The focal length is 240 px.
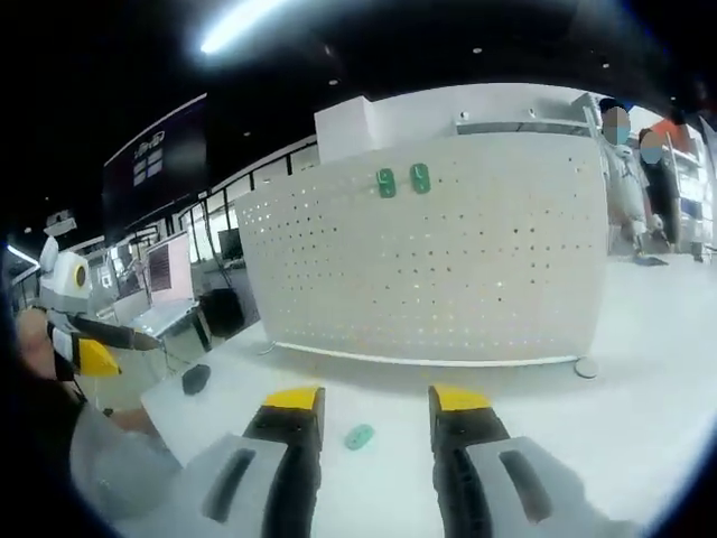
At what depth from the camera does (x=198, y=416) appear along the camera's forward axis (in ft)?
0.933

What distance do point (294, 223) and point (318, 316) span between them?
188 millimetres

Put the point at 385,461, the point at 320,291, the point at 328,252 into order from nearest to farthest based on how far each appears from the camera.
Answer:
the point at 385,461
the point at 328,252
the point at 320,291

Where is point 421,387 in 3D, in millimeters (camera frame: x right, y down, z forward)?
(76, 180, 347)

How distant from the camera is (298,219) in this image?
410 millimetres

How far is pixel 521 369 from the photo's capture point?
12.81 inches

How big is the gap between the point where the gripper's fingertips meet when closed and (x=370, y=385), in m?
0.279

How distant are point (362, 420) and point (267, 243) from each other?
380 millimetres

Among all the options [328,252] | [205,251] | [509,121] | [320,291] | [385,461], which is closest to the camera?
[385,461]

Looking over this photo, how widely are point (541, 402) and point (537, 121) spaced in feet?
7.853

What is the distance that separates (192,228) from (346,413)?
22.828 ft

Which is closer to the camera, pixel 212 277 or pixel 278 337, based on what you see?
pixel 278 337

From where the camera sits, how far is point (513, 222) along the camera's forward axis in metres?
0.284

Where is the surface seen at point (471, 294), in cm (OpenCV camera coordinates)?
(14.6, 2.9, 33.7)

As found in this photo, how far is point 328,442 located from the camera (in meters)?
0.258

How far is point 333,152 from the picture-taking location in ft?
8.791

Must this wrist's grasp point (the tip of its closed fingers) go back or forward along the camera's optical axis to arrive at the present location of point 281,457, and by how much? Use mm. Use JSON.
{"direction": "back", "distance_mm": 80}

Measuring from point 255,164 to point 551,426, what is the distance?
16.773 feet

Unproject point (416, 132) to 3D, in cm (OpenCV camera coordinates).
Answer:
(50.5, -171.3, 245.8)

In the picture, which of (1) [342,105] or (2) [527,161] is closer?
(2) [527,161]

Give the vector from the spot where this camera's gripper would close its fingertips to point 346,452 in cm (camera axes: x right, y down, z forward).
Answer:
(-4.6, 17.0, 11.1)

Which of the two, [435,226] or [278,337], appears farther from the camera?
[278,337]

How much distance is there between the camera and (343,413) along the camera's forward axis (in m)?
0.312

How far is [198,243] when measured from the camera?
503.7cm

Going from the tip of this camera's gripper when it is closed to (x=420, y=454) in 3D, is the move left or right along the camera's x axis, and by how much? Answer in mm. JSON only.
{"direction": "right", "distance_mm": 45}

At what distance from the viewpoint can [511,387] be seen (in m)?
0.293

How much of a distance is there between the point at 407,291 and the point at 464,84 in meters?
3.073
